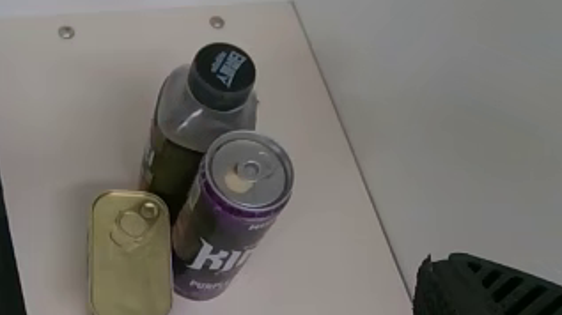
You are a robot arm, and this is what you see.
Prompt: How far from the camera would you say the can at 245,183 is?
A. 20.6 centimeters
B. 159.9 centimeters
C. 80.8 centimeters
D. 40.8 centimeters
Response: D. 40.8 centimeters

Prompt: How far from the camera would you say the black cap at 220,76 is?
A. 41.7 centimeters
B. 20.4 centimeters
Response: A. 41.7 centimeters

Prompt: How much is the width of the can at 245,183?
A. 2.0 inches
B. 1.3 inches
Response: A. 2.0 inches

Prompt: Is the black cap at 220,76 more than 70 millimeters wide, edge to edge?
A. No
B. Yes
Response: A. No

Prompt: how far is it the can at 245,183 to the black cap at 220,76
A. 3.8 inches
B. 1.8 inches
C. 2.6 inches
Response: C. 2.6 inches

